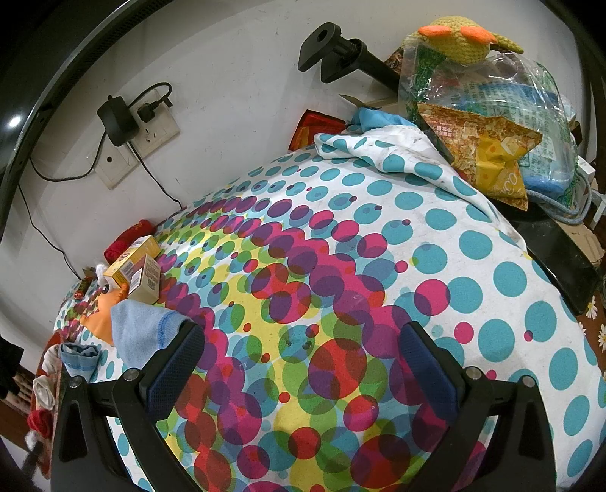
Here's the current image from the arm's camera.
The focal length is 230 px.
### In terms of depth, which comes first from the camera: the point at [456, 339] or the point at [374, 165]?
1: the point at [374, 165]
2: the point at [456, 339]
2

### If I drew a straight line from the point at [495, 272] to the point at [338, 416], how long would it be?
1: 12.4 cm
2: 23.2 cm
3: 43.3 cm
1

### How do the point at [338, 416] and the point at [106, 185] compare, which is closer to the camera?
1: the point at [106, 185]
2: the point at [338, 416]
2

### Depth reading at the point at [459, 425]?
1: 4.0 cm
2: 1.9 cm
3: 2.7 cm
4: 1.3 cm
1

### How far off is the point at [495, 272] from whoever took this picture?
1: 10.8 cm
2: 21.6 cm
1

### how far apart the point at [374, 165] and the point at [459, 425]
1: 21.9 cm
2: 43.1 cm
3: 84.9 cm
1

